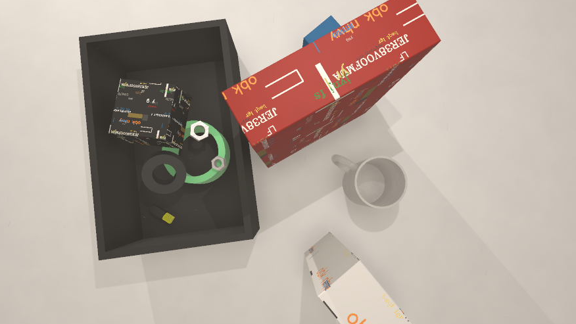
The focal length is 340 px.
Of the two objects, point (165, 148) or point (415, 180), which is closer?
point (165, 148)

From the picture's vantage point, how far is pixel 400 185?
485 millimetres

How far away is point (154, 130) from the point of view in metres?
0.456

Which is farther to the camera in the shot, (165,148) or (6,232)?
(6,232)

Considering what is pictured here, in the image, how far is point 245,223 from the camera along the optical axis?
441 millimetres

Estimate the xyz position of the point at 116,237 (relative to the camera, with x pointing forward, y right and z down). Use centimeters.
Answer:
(47.0, -23.8, 10.5)

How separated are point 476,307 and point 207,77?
1.921 feet

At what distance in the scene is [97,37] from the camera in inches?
18.10

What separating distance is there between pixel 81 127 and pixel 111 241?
0.753 feet

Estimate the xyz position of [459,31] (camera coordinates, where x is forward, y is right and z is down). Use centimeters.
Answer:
(59.0, 29.8, -22.7)

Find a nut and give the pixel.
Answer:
[203, 127]

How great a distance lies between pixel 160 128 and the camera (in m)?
0.456

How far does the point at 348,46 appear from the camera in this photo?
29.5cm

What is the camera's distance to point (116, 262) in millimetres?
552

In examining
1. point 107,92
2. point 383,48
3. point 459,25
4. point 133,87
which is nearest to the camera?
point 383,48

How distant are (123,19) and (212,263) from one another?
0.444 metres

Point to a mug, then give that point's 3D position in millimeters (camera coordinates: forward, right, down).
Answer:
[373, 181], at (563, 141, 32)

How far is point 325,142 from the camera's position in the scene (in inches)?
22.52

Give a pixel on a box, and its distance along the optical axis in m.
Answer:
[330, 79], 0.292 m

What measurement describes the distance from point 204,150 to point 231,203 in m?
0.100
